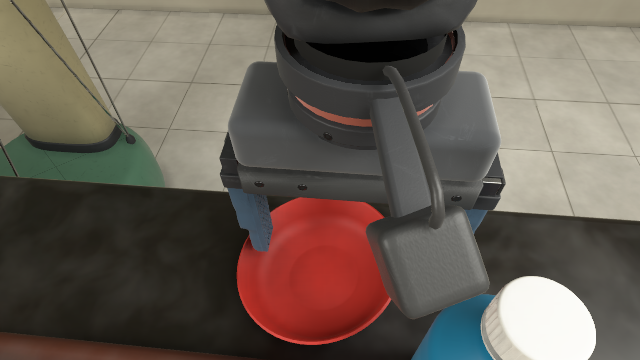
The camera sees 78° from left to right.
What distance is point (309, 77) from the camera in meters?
0.13

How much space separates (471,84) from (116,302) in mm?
272

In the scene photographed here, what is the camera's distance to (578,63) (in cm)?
183.8

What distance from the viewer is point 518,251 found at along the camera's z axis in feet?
1.00

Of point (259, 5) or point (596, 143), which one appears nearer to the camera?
point (596, 143)

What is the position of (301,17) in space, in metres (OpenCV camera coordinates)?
(-0.006, -0.052, 0.128)

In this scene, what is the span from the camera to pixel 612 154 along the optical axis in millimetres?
1492

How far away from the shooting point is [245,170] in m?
0.18

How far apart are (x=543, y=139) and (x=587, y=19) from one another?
92.9cm

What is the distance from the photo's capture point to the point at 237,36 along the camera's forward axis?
203.5cm

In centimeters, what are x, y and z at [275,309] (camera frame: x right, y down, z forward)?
(-3.0, 8.7, 26.9)

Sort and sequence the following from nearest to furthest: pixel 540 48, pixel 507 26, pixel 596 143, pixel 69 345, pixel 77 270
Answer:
pixel 69 345 < pixel 77 270 < pixel 596 143 < pixel 540 48 < pixel 507 26

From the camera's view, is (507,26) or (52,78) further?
(507,26)

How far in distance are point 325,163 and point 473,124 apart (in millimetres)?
62

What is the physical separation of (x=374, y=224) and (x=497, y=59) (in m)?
2.02

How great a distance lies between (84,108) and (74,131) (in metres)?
0.10

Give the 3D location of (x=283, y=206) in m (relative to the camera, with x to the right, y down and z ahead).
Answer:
(-0.027, 0.020, 0.297)

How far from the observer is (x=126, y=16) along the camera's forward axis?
7.151 ft

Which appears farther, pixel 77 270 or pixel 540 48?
pixel 540 48

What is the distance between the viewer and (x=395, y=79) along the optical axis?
0.12 meters

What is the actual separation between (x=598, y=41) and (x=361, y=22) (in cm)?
234.0

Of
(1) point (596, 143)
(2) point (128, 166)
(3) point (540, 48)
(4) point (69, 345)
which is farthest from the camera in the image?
(3) point (540, 48)

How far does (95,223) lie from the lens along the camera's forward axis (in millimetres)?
328
